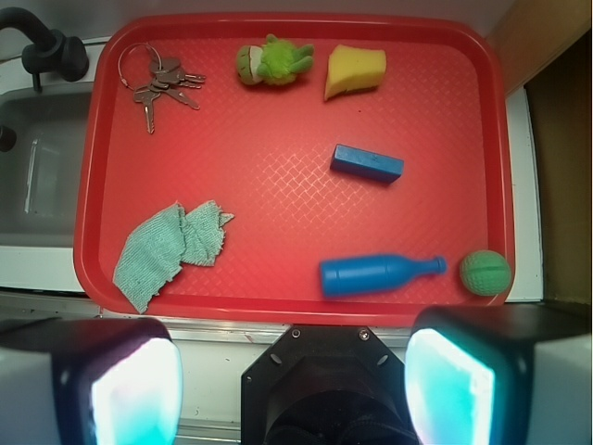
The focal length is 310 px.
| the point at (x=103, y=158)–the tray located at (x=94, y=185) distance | 3.1 centimetres |
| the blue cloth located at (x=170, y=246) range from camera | 29.4 centimetres |
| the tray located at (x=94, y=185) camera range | 30.6 centimetres |
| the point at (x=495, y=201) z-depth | 29.6 centimetres |
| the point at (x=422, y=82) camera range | 32.0 centimetres |
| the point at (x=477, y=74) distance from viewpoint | 31.7 centimetres |
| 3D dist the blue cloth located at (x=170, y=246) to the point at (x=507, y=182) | 33.5 centimetres |
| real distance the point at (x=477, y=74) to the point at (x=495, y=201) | 14.3 centimetres |
